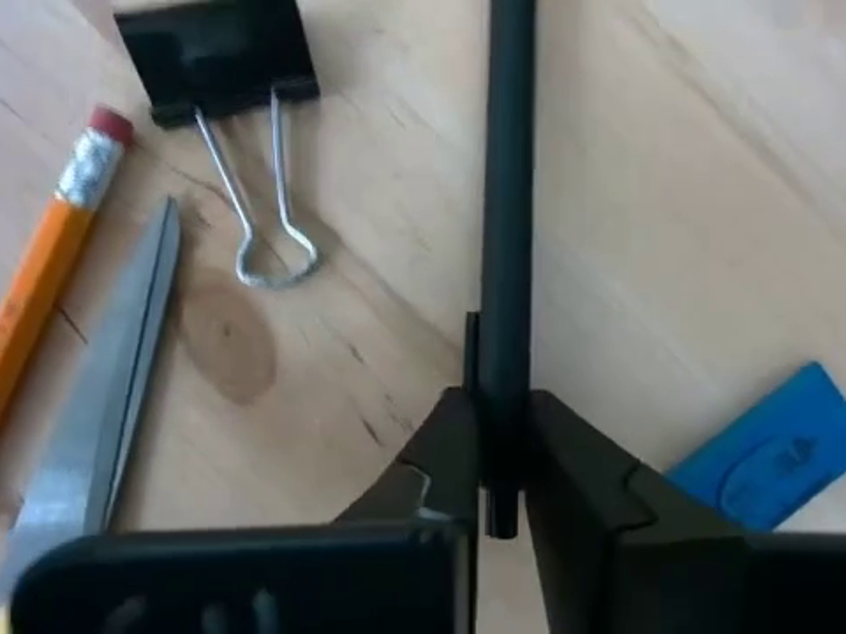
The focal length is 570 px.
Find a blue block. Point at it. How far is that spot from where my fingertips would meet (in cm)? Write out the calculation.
Where the fingertips would meet: pixel (518, 422), depth: about 11.0 cm
Blue block: pixel (788, 448), depth: about 11.3 cm
Ahead = object depth - fingertip depth = 11.3 - 11.0 = 0.3 cm
Right of the fingertips: about 5.4 cm
Down from the fingertips: about 0.6 cm
Total distance = sqrt(ahead^2 + right^2 + down^2) = sqrt(0.3^2 + 5.4^2 + 0.6^2) = 5.4 cm
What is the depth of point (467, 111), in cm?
11.7
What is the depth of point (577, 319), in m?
0.115
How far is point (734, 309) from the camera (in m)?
0.118
